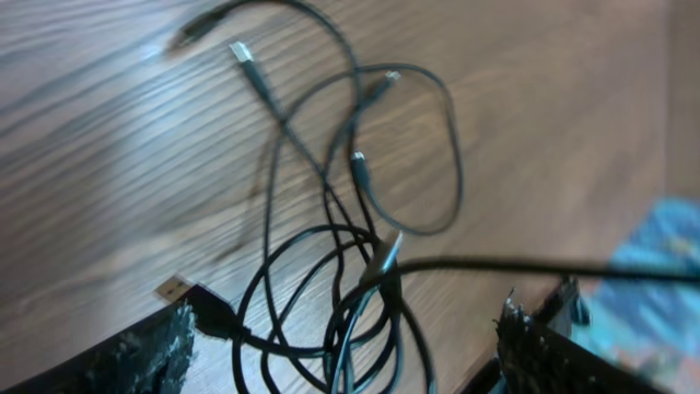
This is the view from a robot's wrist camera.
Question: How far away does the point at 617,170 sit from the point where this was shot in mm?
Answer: 614

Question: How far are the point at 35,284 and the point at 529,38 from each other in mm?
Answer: 511

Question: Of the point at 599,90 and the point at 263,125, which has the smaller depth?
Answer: point at 263,125

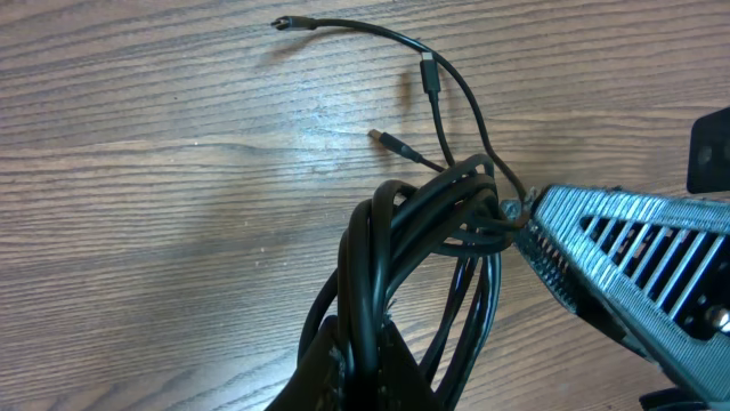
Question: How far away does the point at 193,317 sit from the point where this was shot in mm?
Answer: 264

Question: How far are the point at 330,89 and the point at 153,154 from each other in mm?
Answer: 131

